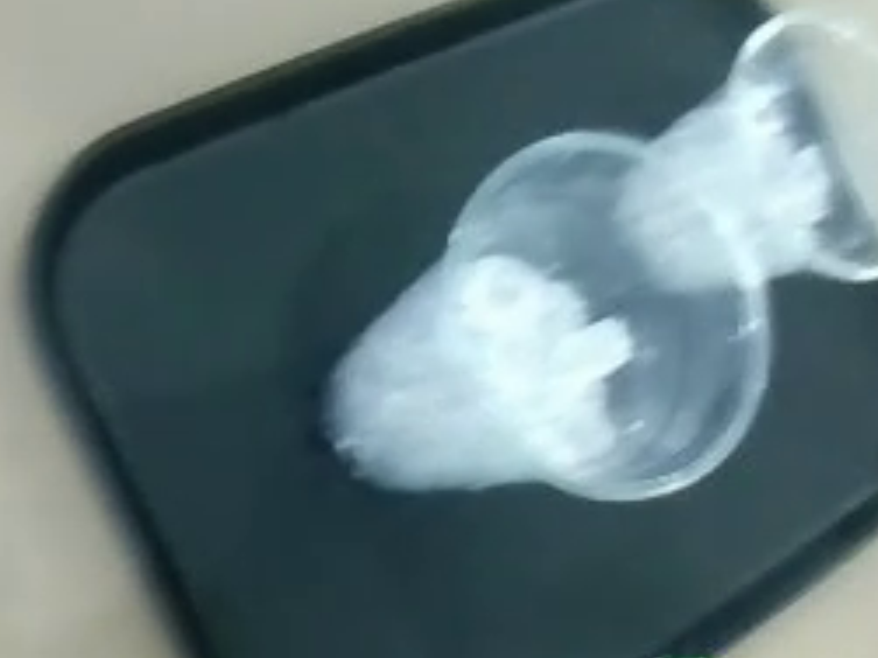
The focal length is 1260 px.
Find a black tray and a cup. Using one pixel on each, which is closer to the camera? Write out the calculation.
Black tray: at (411, 656), depth ≈ 44.9 cm
Cup: at (543, 358), depth ≈ 34.8 cm
Compare the depths: 34.8 < 44.9
Closer to the camera: cup
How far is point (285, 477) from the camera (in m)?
0.44
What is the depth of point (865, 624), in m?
0.51
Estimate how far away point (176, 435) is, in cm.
43.3
